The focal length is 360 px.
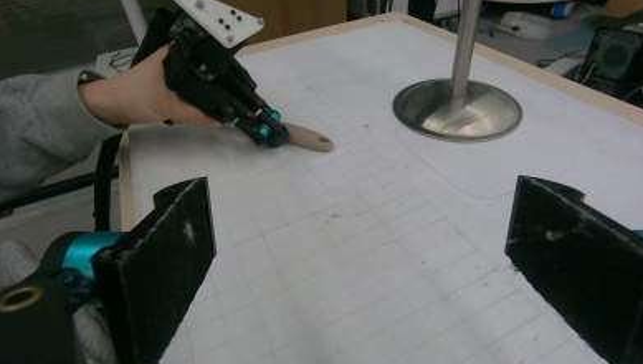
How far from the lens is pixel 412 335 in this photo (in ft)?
0.74

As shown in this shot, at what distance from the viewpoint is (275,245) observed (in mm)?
292

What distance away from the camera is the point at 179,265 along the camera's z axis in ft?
0.26

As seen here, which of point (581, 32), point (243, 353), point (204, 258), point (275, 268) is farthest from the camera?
point (581, 32)

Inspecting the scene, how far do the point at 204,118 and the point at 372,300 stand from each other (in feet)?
0.79

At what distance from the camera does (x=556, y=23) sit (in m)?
2.51

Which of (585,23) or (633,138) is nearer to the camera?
(633,138)

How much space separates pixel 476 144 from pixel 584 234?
1.075ft

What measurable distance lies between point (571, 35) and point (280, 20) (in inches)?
74.35

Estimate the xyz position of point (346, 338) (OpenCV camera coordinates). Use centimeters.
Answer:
(1.6, 10.0, 22.9)

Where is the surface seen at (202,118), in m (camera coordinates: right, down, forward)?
(-0.120, -0.064, 0.363)

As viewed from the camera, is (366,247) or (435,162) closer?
(366,247)

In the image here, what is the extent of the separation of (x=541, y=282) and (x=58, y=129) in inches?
16.44

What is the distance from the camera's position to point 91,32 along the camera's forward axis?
8.363 feet

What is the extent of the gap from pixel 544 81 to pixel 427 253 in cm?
33.9

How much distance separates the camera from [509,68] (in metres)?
0.50

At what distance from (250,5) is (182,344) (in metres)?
2.00

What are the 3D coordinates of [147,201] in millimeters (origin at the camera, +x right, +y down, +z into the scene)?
(-168, 18, 348)

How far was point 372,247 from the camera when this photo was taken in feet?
0.92

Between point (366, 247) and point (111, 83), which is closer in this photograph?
point (366, 247)

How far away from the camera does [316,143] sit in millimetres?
379

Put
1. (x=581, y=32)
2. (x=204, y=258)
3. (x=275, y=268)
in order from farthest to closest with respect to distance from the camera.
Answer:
(x=581, y=32) → (x=275, y=268) → (x=204, y=258)

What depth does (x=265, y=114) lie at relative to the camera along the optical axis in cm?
37.5
